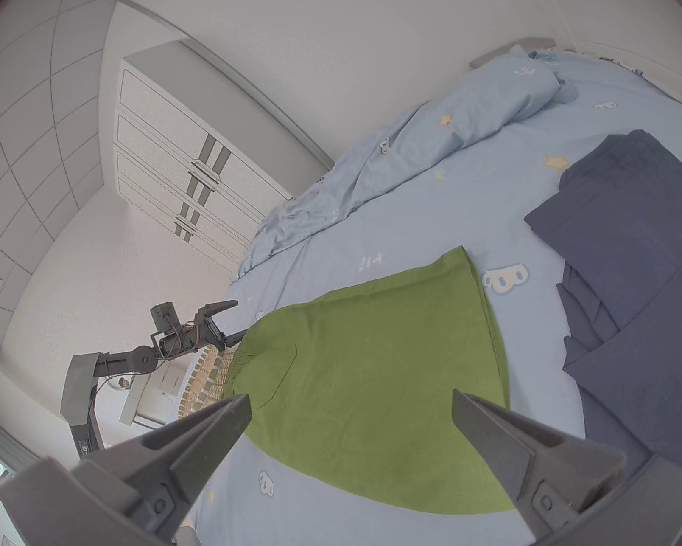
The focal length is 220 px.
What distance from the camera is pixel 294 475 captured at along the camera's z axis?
8.68 inches

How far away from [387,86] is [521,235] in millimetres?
1397

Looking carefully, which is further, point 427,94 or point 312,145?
point 312,145

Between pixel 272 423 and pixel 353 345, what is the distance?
158 millimetres

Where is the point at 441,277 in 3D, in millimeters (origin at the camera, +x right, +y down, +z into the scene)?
(120, 5, 248)

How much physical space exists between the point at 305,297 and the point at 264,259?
21.96 inches

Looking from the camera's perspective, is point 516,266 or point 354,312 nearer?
point 516,266

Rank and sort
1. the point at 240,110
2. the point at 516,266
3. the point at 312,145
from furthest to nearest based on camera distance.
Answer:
the point at 312,145 → the point at 240,110 → the point at 516,266

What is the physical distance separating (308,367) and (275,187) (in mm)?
1268

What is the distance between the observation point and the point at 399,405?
0.182 metres

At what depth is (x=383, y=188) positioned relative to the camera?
0.514 m

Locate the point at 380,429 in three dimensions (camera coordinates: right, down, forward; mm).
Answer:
(37, 145, 173)

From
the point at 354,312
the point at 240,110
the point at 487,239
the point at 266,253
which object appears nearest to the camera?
the point at 487,239

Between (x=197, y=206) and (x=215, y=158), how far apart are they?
24.11 inches

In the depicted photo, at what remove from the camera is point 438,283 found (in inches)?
9.87

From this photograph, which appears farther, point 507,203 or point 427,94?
point 427,94

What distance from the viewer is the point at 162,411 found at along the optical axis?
2287 millimetres

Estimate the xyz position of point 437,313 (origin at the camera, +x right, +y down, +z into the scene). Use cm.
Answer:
(10.7, 4.4, 22.9)

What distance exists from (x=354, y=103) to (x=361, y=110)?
0.066 metres

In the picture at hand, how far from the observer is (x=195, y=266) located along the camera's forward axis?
7.809 feet

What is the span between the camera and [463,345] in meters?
0.185

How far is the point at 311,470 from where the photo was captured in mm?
178

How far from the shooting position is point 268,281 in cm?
75.3
